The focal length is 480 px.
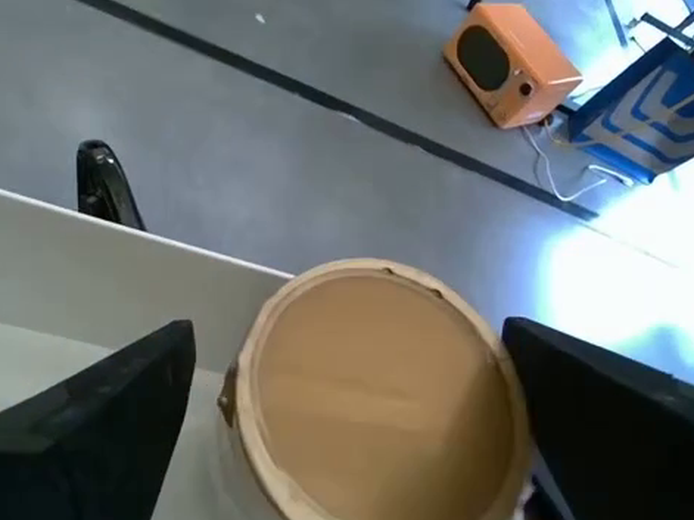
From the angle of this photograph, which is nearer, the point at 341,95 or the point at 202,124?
the point at 202,124

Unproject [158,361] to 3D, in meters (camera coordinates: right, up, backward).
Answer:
(-0.033, -0.018, -0.081)

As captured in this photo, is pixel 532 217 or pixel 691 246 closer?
pixel 532 217

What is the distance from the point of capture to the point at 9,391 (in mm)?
150

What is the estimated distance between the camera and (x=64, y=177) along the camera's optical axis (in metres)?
1.109

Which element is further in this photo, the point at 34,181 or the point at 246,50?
the point at 246,50

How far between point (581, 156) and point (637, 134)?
9.83 inches

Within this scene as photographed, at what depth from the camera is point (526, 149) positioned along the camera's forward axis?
82.99 inches

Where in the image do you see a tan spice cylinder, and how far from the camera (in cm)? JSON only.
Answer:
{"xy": [369, 383], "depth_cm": 10.4}

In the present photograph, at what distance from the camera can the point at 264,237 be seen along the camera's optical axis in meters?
1.287

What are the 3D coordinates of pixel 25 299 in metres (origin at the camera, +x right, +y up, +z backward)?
(-0.103, -0.013, -0.143)

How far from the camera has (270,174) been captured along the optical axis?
1401mm

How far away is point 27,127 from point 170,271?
1293mm

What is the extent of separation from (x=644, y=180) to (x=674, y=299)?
65.5cm

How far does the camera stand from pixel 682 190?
255.3 centimetres

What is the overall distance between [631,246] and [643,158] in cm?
52.5

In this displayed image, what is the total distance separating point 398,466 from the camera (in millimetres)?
99

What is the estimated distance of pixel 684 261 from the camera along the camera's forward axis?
2224 millimetres
